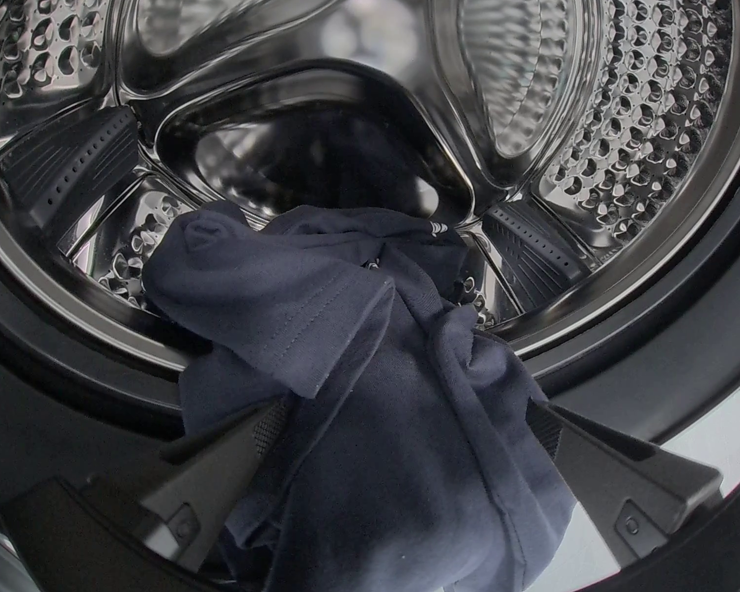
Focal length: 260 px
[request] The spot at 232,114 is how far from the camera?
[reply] It's about 18.6 cm away.
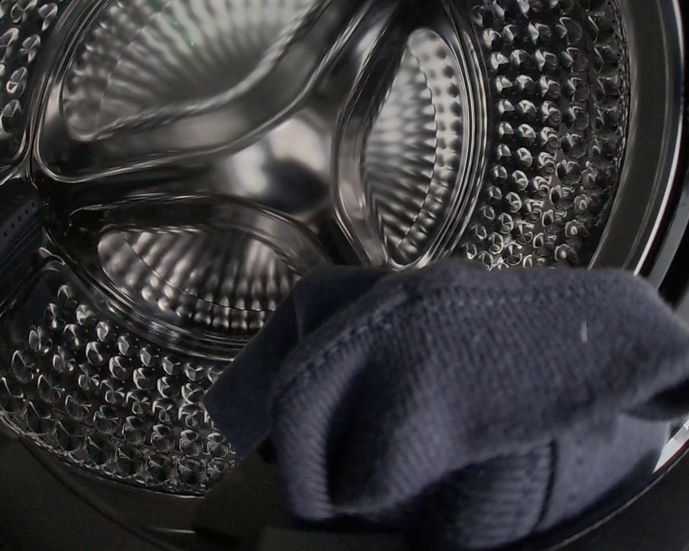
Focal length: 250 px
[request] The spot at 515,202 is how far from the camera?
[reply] It's about 22.9 cm away.
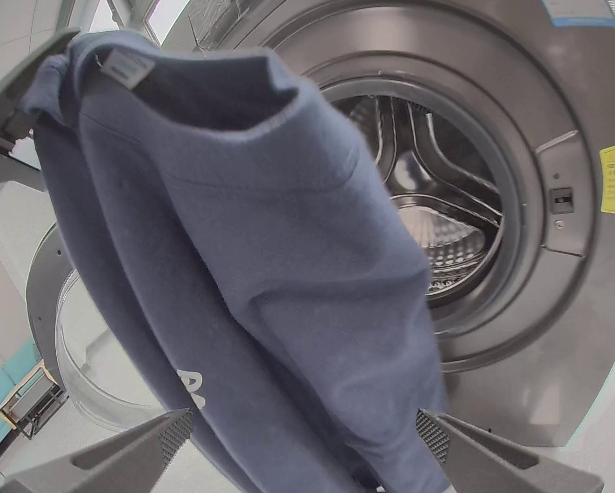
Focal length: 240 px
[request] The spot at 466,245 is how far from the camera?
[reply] It's about 48.3 cm away.
